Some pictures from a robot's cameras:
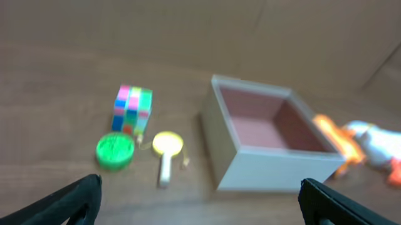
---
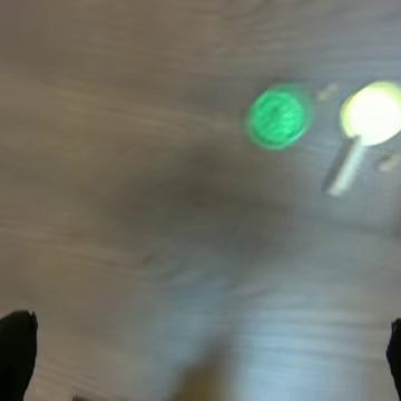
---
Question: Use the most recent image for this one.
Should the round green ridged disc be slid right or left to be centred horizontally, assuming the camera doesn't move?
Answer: left

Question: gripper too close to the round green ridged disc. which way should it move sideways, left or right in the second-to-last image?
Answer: right

